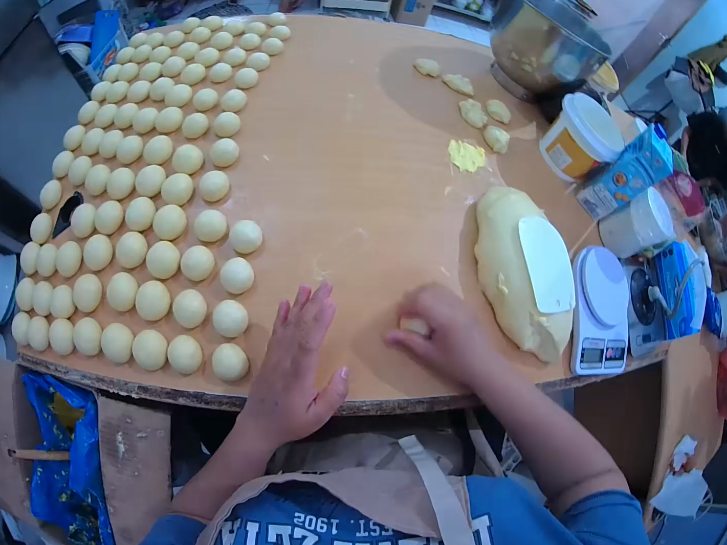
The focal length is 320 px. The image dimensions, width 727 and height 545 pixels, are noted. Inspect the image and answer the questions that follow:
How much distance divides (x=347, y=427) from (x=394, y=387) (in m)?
0.108

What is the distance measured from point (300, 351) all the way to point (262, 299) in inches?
4.43

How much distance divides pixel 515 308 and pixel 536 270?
51 millimetres

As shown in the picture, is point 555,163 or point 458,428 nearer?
point 458,428

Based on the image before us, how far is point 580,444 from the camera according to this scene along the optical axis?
0.792 ft

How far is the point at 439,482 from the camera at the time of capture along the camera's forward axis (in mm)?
204

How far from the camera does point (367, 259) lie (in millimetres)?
364

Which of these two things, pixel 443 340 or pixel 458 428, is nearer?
pixel 443 340

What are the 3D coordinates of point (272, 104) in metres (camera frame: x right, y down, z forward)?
(-0.137, -0.256, 0.416)

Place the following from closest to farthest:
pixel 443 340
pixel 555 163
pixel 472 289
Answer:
pixel 443 340 < pixel 472 289 < pixel 555 163

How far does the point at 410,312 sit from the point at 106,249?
381 mm

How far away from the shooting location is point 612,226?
1.380 ft

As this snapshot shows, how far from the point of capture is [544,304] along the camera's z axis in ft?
1.064

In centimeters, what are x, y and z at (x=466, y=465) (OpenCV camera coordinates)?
(12.6, 23.1, 31.1)

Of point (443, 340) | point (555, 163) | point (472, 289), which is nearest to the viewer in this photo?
point (443, 340)

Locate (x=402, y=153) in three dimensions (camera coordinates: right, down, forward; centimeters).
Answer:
(5.6, -16.6, 41.8)

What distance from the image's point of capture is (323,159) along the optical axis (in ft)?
1.296

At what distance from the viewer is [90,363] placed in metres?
0.268

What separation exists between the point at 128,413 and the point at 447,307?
41.2 cm

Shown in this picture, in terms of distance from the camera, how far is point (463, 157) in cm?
43.3

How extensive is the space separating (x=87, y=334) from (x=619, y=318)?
75.2cm

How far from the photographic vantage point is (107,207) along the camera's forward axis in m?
0.305
